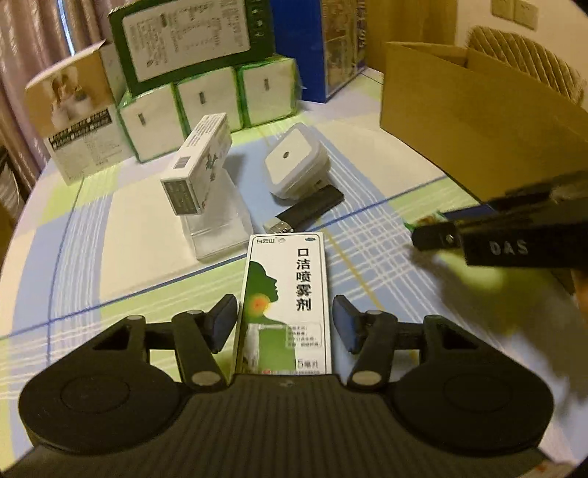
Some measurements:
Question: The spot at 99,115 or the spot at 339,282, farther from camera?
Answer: spot at 99,115

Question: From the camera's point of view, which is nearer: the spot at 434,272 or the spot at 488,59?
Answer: spot at 434,272

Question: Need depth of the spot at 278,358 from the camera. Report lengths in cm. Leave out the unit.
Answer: 12.2

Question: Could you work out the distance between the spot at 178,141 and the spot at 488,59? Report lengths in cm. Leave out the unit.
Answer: 50.9

